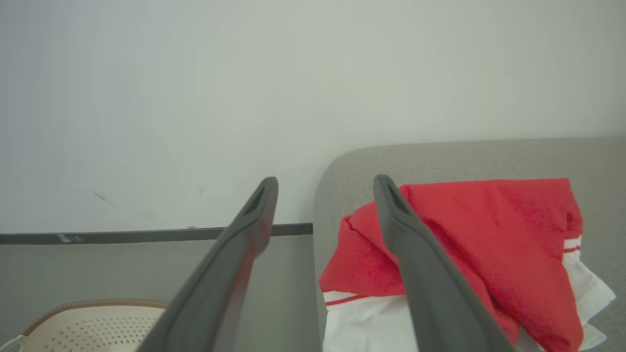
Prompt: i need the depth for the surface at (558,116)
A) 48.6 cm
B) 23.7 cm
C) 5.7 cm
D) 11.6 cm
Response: A

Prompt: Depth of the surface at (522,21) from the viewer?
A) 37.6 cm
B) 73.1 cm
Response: A

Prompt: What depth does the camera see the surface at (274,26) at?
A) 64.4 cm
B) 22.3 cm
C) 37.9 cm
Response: C

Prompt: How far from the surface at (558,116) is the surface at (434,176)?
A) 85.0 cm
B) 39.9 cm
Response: B

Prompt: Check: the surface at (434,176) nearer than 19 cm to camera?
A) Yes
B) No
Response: B

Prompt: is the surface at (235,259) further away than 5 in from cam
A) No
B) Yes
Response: A

